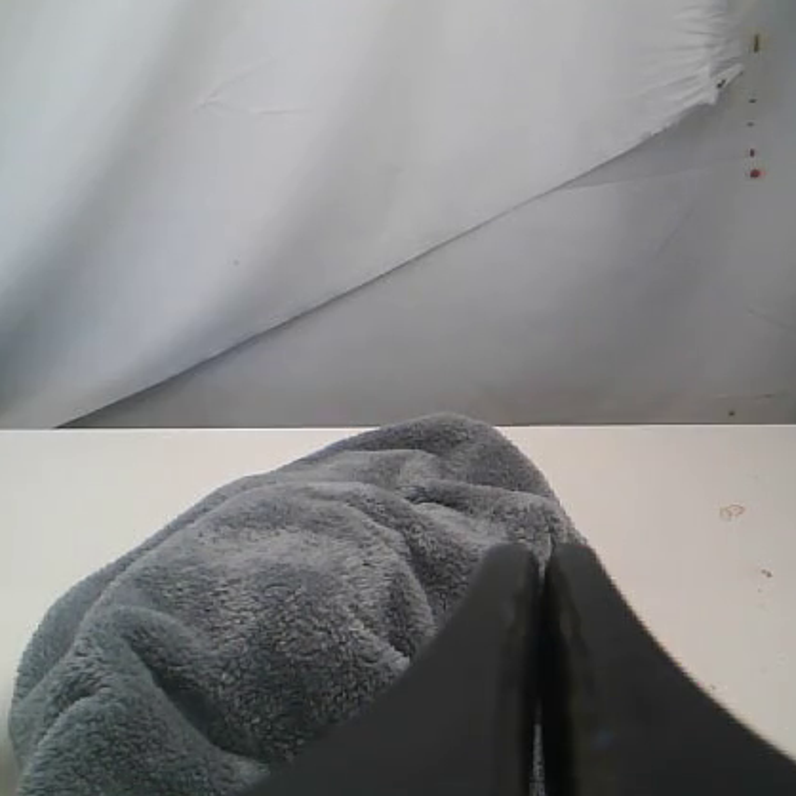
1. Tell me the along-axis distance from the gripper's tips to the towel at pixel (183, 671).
Along the gripper's pointing direction, the towel lies ahead of the fingertips by 18.9 centimeters.
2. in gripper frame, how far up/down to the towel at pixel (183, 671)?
For the arm to point straight at the towel at pixel (183, 671), its up/down shift in the tool frame is 13.9 centimeters down.
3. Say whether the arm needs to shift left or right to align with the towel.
Compared with the jaws, the towel is off to the left.
